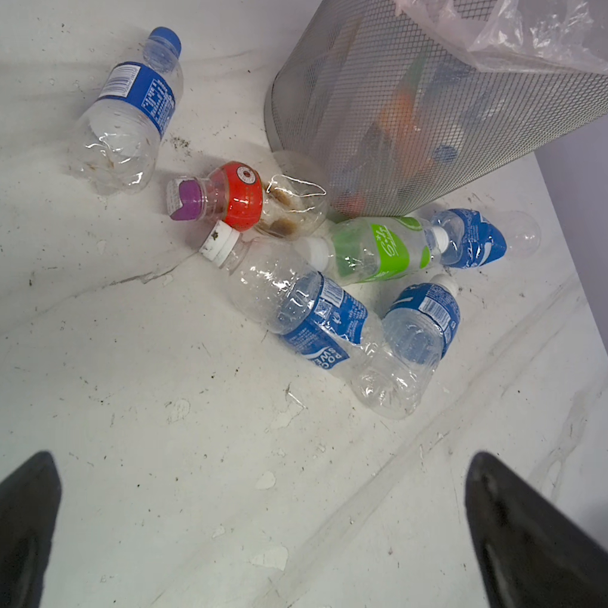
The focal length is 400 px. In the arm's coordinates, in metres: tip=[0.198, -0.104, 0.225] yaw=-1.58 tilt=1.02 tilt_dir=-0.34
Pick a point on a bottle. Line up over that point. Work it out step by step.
Bottle: pixel (119, 129)
Where the gripper would land: (107, 474)
Gap right in the image ≈ -0.037 m (measured parallel to the ground, though from here the point appears right of the landing spot)
Gap up in the image ≈ 0.202 m
Image right, in the arm's axes = (cos(yaw), sin(yaw)) = (cos(-1.58), sin(-1.58)) = (-0.009, -1.000)
Image up, in the arm's axes = (-sin(yaw), cos(yaw)) = (1.000, -0.009)
Move = gap right · image right + gap up · image up = -0.037 · (-0.009, -1.000) + 0.202 · (1.000, -0.009) = (0.202, 0.035) m
Target = tip + move = (0.198, -0.104) + (0.202, 0.035) = (0.400, -0.069) m
Distance to move = √(0.202² + 0.035²) = 0.205 m
Already lined up (within 0.02 m)? 0.205 ≥ 0.02, so no
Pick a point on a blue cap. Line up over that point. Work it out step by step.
Blue cap: pixel (163, 33)
Where the gripper would land: (107, 474)
Gap right in the image ≈ -0.016 m (measured parallel to the ground, though from here the point appears right of the landing spot)
Gap up in the image ≈ 0.325 m
Image right, in the arm's axes = (cos(yaw), sin(yaw)) = (cos(-1.58), sin(-1.58)) = (-0.009, -1.000)
Image up, in the arm's axes = (-sin(yaw), cos(yaw)) = (1.000, -0.009)
Move = gap right · image right + gap up · image up = -0.016 · (-0.009, -1.000) + 0.325 · (1.000, -0.009) = (0.325, 0.013) m
Target = tip + move = (0.198, -0.104) + (0.325, 0.013) = (0.523, -0.091) m
Distance to move = √(0.325² + 0.013²) = 0.325 m
Already lined up (within 0.02 m)? 0.325 ≥ 0.02, so no
